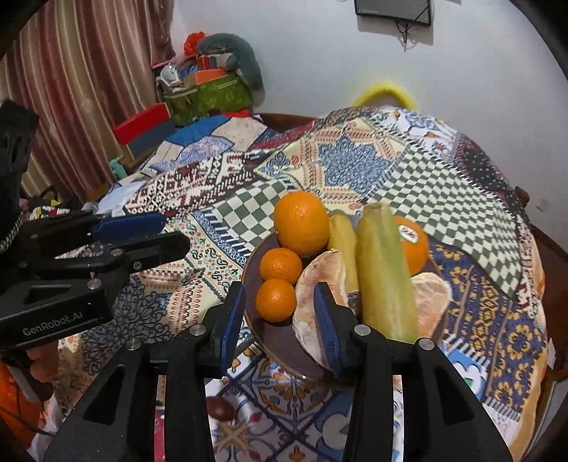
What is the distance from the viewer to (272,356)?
0.135 m

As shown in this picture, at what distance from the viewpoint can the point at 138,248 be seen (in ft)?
0.336

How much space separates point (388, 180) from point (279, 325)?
26.7 centimetres

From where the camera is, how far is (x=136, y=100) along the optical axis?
1.147m

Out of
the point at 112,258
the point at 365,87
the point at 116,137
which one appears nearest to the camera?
the point at 112,258

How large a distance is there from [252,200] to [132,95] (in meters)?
1.671

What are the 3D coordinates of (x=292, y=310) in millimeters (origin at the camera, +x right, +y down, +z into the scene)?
(11, 55, 155)

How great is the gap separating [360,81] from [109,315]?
139.7 cm

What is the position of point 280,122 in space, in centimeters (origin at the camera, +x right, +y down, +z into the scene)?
(1.2, -45.5, 80.1)

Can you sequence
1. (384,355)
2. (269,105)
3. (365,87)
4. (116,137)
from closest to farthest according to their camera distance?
(384,355) < (116,137) < (365,87) < (269,105)

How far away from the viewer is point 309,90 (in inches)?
46.75

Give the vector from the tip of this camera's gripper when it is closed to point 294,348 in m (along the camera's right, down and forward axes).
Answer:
(0.011, 0.046, 0.016)

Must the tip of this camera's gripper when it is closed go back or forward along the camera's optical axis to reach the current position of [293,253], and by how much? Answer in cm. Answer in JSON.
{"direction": "forward", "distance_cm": 6.0}

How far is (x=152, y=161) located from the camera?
0.786 metres

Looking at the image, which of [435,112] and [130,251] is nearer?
[130,251]

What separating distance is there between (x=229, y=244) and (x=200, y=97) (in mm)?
1351

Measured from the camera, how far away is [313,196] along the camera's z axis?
0.197 meters

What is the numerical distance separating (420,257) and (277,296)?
126 mm

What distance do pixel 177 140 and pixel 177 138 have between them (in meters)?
0.015

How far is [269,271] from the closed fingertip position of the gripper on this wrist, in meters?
0.049

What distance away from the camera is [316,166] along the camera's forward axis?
0.309 metres

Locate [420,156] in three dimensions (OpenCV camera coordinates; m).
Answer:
(0.256, -0.141, 0.314)

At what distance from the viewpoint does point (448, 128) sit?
0.344 metres

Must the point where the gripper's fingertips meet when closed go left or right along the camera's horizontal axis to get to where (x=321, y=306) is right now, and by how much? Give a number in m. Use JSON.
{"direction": "right", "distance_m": 0.019}

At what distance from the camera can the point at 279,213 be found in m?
0.202

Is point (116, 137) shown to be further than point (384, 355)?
Yes

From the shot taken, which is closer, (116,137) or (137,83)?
(116,137)
